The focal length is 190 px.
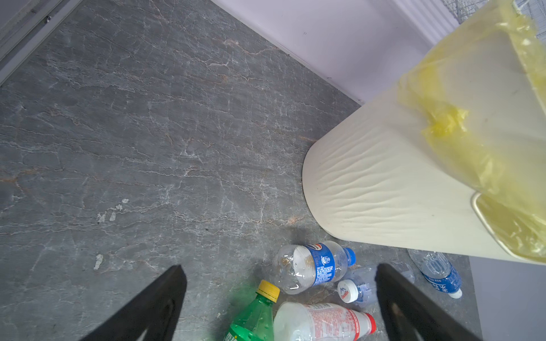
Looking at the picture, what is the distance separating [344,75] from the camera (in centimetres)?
53.3

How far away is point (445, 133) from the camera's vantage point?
164mm

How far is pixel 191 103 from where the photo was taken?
327 millimetres

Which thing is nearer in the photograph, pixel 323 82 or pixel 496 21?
pixel 496 21

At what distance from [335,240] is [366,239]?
3.50 inches

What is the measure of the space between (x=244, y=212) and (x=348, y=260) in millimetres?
204

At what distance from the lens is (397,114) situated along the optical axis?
0.699 feet

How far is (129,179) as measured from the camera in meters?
0.260

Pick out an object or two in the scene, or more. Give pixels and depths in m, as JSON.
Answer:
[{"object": "blue-labelled bottle", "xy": [313, 267], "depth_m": 0.286}]

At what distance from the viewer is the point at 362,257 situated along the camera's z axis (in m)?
0.415

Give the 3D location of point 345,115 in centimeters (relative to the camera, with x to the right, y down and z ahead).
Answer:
(18.6, -13.3, 51.7)

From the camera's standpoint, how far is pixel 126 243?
0.791 ft

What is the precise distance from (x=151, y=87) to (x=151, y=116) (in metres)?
0.047

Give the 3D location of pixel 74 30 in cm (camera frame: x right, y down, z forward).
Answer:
(-29.1, -18.5, 27.6)

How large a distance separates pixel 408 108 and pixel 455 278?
489mm

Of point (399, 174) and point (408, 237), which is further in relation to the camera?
point (408, 237)

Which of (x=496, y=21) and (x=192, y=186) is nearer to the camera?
(x=496, y=21)

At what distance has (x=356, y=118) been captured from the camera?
11.55 inches
